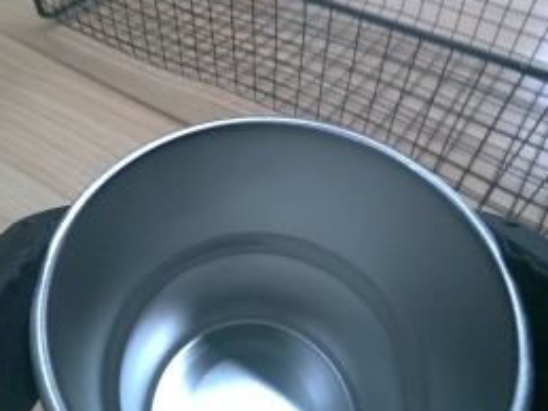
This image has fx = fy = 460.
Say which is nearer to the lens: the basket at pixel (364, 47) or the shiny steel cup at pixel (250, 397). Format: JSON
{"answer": "shiny steel cup"}

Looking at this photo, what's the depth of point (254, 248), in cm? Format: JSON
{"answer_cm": 10.4}

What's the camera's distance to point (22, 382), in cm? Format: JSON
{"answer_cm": 6.6}

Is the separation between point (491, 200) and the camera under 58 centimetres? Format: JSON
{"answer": true}

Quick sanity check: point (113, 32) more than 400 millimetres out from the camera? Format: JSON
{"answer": false}

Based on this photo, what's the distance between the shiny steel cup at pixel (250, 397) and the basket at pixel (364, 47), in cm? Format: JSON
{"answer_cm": 27.3}

